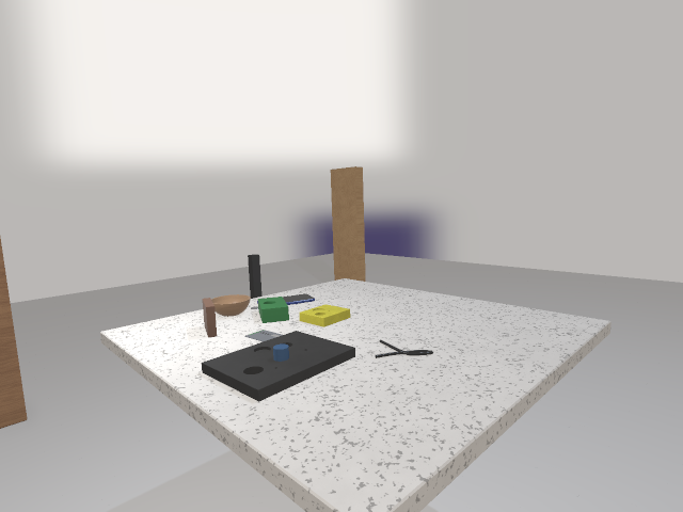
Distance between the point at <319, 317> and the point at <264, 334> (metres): 0.13
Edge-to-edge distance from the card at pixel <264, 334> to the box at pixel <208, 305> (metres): 0.06
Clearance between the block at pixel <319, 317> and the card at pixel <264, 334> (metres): 0.09
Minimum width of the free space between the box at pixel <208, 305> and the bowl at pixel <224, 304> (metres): 0.05
